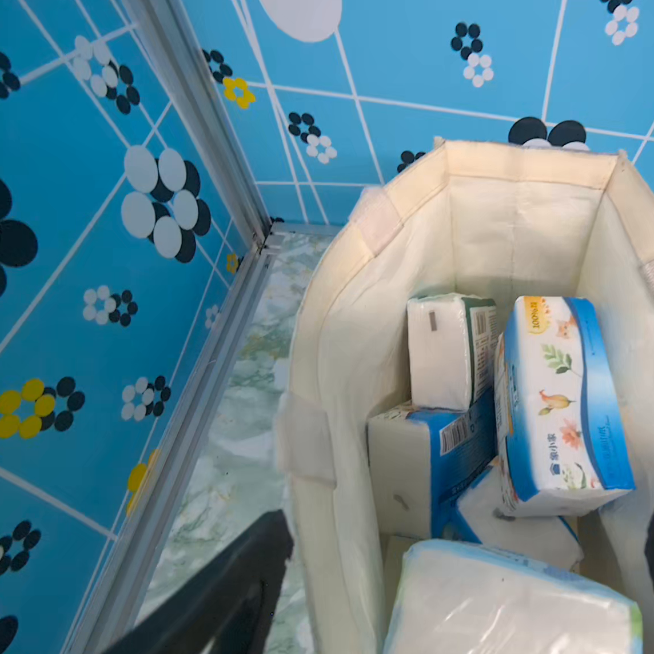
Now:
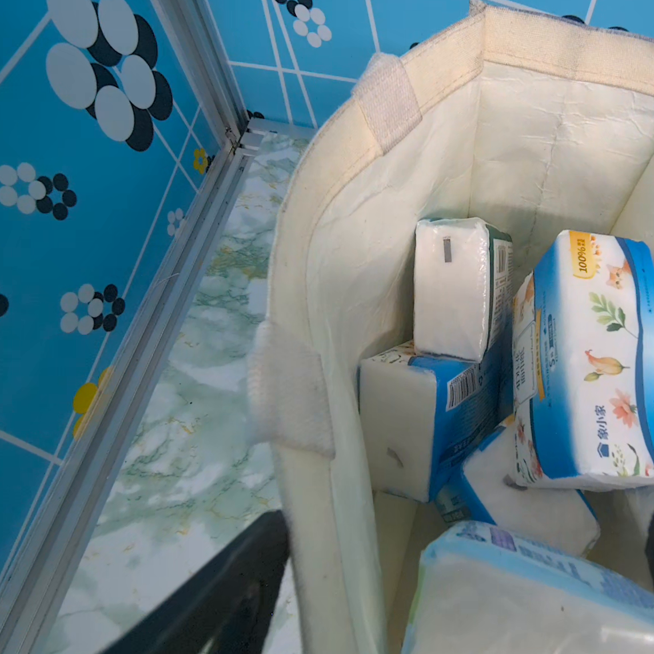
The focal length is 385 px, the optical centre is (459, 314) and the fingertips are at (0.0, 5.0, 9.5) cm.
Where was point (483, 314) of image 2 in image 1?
[466, 371]
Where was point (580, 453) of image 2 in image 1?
[537, 473]
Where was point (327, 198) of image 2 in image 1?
[334, 295]
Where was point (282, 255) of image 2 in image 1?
[299, 342]
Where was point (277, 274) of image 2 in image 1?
[295, 356]
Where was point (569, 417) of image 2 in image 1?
[528, 445]
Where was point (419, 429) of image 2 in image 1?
[418, 473]
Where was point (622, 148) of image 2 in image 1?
[568, 225]
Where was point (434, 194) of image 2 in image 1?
[420, 276]
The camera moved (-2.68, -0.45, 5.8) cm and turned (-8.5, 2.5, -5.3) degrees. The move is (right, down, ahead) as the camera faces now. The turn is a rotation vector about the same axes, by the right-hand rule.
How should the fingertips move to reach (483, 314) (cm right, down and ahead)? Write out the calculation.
Match in image 1: (466, 371)
Lens distortion: small
With the camera's turn undone = (466, 371) rotated by (8.5, -2.5, 5.3) degrees = (447, 313)
Parallax in x = 447 - 483 = -36 px
Pixels from centre = 447 - 459 = -12 px
Depth = (focal length * move right - pixels from centre * move ahead) / parallax = (385 * (-2.68) - (-12) * 5.8) / (-36) = (-1031.8 - (-69.6)) / (-36) = -962.2 / (-36) = 26.7 cm
Right of the camera = (x - centre x) * depth / focal length = (483 - 459) * 26.7 / 385 = 1.7 cm
Down from the camera = (y - centre y) * depth / focal length = (314 - 314) * 26.7 / 385 = 0.0 cm
From the fingertips = (right, down, depth) - fingertips = (1.7, 0.0, 26.7) - (0.0, 5.0, 9.5) = (1.7, -5.0, 17.2) cm
Is that point where the fingertips would close? no
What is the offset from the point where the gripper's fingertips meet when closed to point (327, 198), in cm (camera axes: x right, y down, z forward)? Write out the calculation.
Match in image 1: (334, 295)
Lens distortion: small, but non-square pixels can throw off triangulation
Depth ~ 17.5 cm
Right of the camera ~ -6.1 cm
Down from the camera ~ -5.0 cm
From the fingertips = (right, down, depth) - fingertips = (-6.1, -5.0, 17.5) - (0.0, 5.0, 9.5) = (-6.1, -10.0, 8.0) cm
Is that point where the fingertips would close? no
